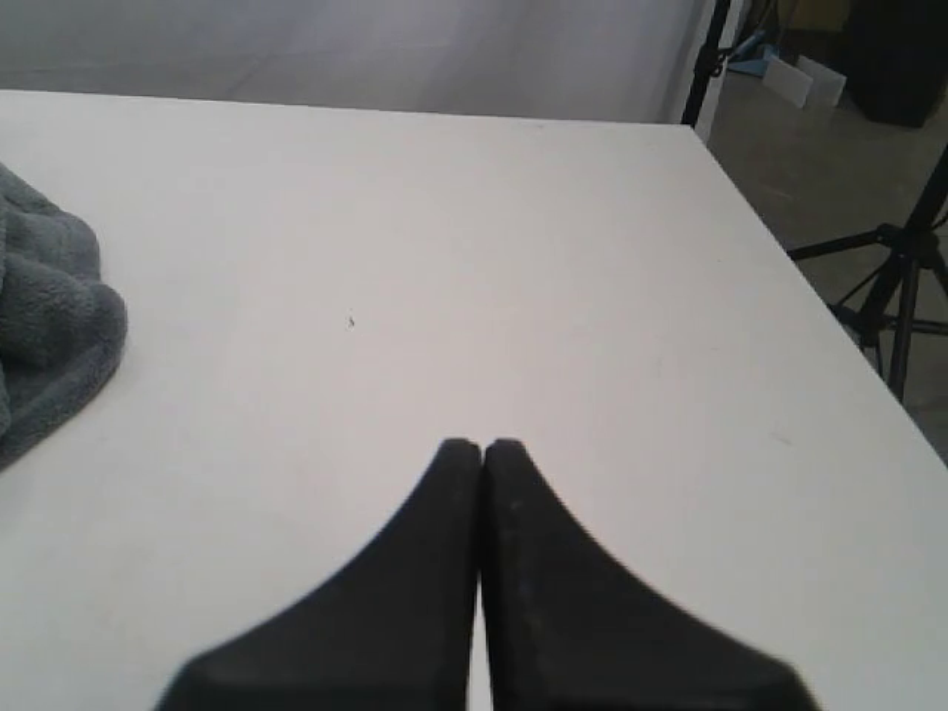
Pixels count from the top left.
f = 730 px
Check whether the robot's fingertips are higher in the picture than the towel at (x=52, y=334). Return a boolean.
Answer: False
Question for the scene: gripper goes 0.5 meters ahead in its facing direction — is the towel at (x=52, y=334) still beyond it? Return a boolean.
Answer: False
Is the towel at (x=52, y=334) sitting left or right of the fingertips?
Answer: left
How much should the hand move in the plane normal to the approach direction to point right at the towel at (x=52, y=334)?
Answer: Left: 0.189 meters; down: 0.046 meters
